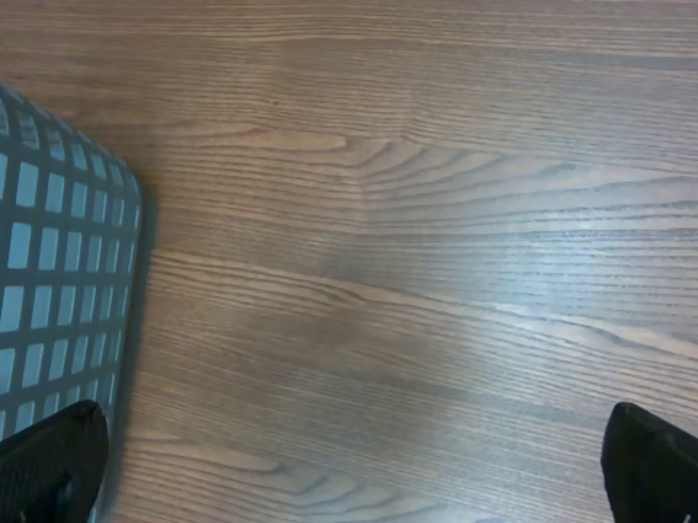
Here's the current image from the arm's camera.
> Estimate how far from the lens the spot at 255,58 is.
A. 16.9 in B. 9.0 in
A. 16.9 in
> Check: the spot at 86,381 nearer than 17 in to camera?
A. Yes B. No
A. Yes
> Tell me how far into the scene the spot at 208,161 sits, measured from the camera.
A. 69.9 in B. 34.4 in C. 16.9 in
C. 16.9 in
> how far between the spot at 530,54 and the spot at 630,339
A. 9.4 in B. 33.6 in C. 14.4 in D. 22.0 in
A. 9.4 in
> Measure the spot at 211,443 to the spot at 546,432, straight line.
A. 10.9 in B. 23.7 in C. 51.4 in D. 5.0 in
A. 10.9 in
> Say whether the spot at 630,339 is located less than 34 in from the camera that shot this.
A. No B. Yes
B. Yes
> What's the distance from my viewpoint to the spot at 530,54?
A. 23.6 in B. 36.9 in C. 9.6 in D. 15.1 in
D. 15.1 in
